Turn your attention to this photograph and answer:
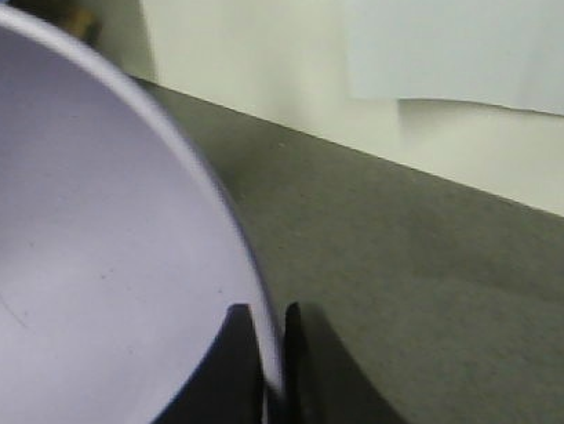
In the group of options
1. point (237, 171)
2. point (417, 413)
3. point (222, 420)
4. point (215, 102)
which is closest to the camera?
point (222, 420)

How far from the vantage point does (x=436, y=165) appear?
2.357ft

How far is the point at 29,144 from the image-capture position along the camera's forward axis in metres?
0.142

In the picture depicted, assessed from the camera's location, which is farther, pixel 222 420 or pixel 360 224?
pixel 360 224

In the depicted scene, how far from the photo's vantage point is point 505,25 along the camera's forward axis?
551 mm

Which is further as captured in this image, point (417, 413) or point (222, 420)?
point (417, 413)

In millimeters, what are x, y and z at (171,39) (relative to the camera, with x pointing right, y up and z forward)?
(-148, 233, 914)

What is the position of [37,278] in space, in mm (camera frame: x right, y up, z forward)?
(-56, -15, 159)

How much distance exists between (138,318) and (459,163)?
0.586 metres

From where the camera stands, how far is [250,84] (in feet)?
2.814

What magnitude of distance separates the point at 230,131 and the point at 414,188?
0.266 meters

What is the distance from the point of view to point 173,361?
0.501ft

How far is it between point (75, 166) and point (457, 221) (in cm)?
56.3

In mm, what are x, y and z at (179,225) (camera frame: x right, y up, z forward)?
(-21, -3, 141)

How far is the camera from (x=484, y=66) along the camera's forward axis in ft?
1.924

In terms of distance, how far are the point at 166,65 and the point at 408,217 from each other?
1.508 ft

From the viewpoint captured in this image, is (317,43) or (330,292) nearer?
(330,292)

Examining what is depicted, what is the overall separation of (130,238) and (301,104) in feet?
2.222

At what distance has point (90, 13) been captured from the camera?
0.962 metres

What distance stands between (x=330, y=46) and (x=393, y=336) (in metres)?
0.322

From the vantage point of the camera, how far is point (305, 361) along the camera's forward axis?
0.313 feet

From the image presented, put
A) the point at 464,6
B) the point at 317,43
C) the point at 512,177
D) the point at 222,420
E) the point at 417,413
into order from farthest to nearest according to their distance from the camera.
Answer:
1. the point at 317,43
2. the point at 512,177
3. the point at 464,6
4. the point at 417,413
5. the point at 222,420

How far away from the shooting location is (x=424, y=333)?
564 mm
